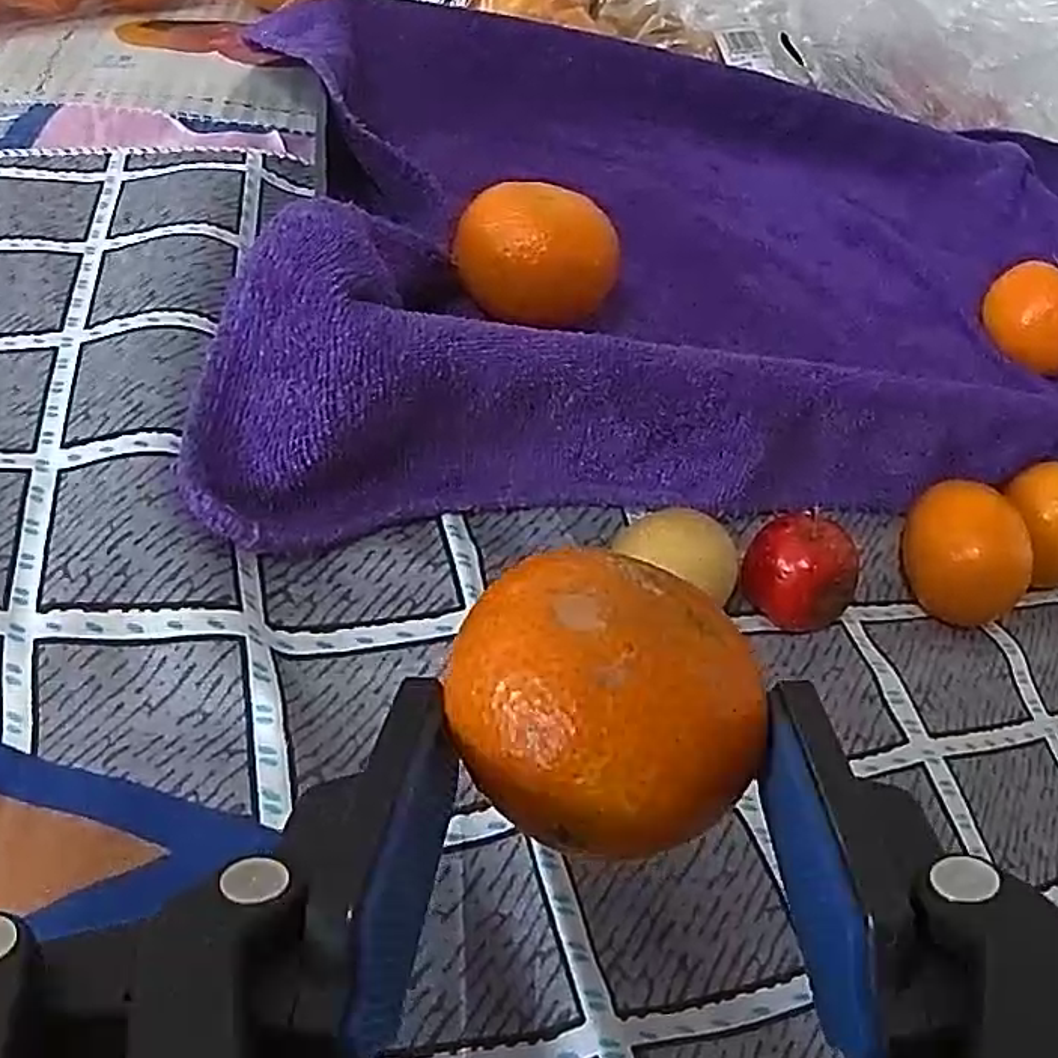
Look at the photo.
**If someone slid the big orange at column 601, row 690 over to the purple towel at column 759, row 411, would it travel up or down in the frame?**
up

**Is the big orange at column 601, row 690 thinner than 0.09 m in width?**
Yes.

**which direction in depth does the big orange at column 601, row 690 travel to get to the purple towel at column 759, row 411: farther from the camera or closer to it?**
farther

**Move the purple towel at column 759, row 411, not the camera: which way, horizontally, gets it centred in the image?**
left

